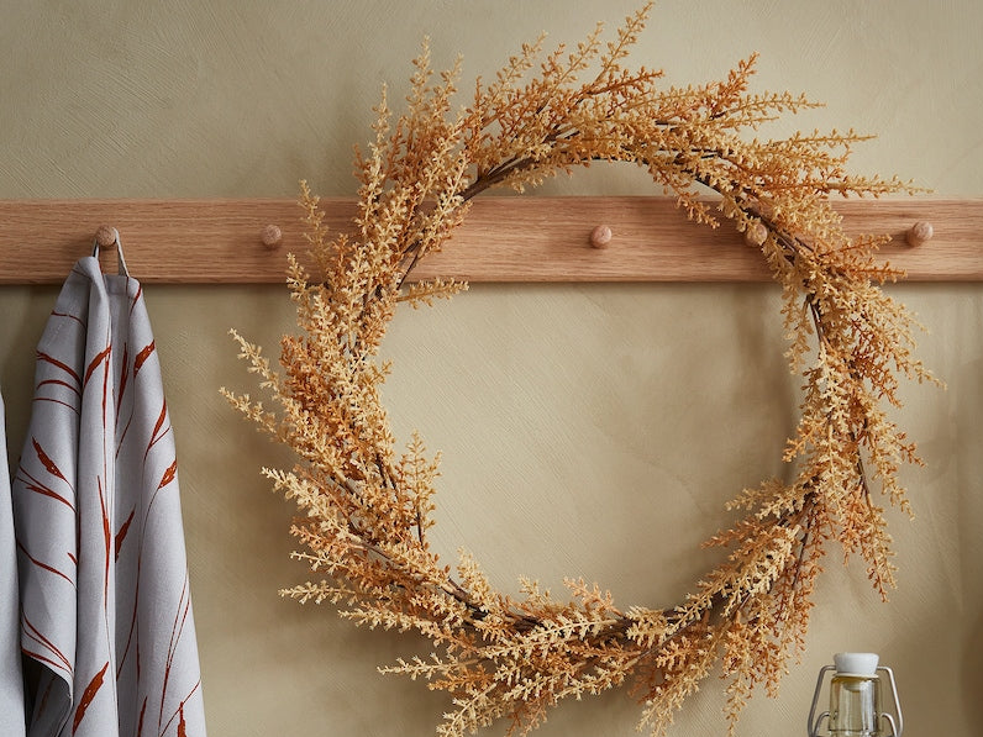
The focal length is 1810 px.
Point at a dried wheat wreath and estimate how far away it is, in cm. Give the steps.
Pixel: (394, 490)
Edge pixels: (474, 731), (641, 15)
Span in pixels = sqrt((641 - 474)**2 + (731 - 15)**2) = 735 px
Real span ~ 49.6 cm
Distance = focal length * real span / span in pixels = 1810 * 49.6 / 735 = 122.1 cm
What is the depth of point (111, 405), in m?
1.23
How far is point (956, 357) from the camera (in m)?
1.31
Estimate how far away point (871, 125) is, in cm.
131.3
